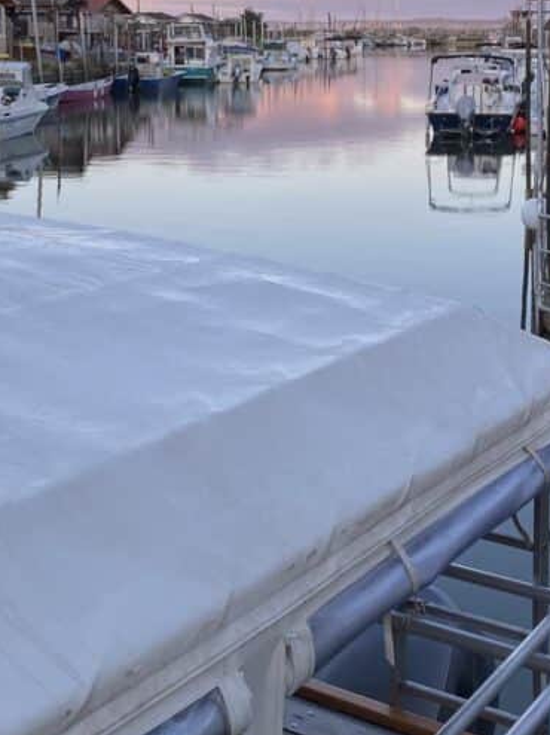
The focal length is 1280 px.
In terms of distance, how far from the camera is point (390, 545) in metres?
2.75

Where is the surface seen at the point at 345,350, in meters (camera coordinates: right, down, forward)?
(0.18, -0.04, 3.29)

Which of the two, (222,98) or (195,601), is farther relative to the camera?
(222,98)

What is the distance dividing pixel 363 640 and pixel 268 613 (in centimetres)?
312

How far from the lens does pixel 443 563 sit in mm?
2796

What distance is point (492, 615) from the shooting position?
830 cm

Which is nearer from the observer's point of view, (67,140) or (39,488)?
(39,488)

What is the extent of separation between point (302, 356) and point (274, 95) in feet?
229

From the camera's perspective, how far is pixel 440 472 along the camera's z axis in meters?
2.95

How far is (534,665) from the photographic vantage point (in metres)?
3.74

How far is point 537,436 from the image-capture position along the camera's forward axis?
3.42 meters

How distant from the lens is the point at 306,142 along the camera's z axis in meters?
43.3

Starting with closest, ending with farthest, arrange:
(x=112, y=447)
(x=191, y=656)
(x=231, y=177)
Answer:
(x=191, y=656) → (x=112, y=447) → (x=231, y=177)

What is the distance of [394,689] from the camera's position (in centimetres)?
441

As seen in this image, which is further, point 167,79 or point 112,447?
point 167,79

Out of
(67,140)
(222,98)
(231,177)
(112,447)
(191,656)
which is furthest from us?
(222,98)

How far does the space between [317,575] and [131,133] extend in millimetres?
46015

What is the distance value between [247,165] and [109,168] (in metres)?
3.82

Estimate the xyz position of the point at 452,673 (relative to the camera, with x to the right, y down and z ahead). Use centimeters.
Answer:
(78, 133, 568)

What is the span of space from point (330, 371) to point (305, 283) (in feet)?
2.75

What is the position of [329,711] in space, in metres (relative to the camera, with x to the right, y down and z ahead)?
(0.19, 1.19, 4.57)

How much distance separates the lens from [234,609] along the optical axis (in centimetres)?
230

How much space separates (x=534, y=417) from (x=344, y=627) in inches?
43.9
